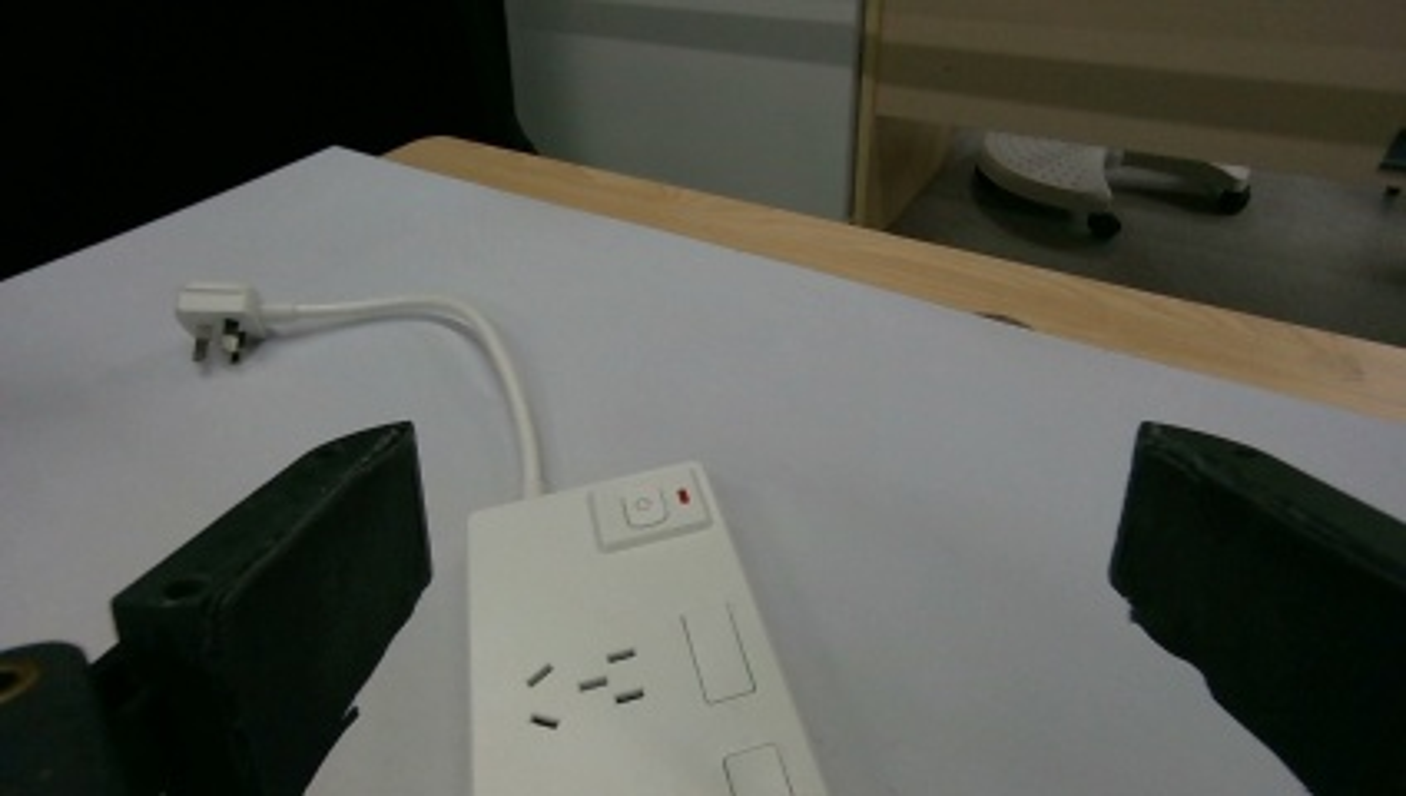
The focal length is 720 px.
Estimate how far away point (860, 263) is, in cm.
44.3
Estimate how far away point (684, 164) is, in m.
1.653
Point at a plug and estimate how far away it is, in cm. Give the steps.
Location: (217, 306)
Opposite edges: (222, 283), (222, 346)
Span in pixels = 346 - 283 = 63 px
Physical span ~ 3.3 cm
Depth = focal length * physical span / span in pixels = 720 * 3.3 / 63 = 37.7 cm
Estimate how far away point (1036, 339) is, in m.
0.343
